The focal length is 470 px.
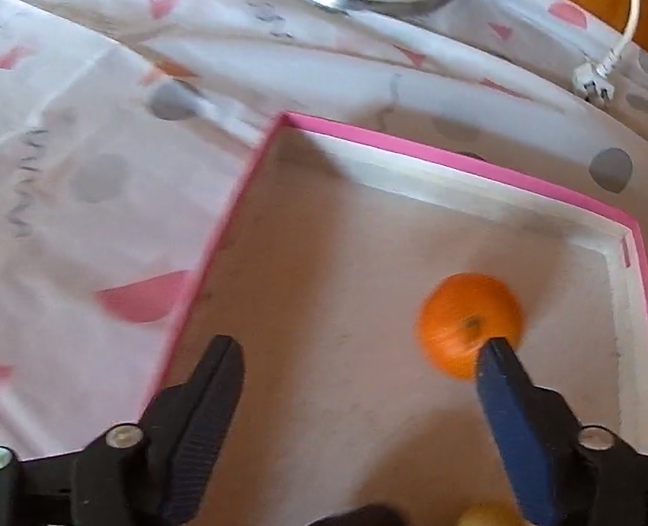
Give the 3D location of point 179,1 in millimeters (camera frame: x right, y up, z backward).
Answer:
(-110, 188, -292)

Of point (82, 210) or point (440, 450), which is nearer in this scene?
point (440, 450)

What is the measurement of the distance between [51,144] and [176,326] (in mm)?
148

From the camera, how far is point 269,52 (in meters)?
0.265

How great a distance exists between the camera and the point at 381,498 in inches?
5.95

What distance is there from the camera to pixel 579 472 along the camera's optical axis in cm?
6.7

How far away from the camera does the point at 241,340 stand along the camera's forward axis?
0.175 metres

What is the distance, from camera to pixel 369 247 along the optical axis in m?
0.205

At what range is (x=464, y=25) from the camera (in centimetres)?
32.8

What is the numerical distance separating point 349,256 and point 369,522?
0.111 metres

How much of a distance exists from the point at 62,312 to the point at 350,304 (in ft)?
0.395

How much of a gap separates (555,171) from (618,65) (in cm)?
19.7

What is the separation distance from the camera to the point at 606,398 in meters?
0.179

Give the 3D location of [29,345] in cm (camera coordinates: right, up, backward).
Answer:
(-12.0, -3.6, -16.2)

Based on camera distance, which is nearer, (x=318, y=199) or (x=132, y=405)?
(x=132, y=405)

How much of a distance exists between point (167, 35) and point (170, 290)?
0.184 meters

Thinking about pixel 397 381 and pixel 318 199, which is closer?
pixel 397 381

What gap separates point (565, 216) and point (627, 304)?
55mm

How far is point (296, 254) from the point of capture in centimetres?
19.8

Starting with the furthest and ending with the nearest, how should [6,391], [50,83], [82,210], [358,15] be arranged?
[358,15] > [50,83] > [82,210] > [6,391]

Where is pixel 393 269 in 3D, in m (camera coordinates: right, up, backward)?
(0.030, -0.003, -0.200)

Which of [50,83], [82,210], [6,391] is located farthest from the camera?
[50,83]

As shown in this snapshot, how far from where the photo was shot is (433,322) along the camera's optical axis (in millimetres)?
169
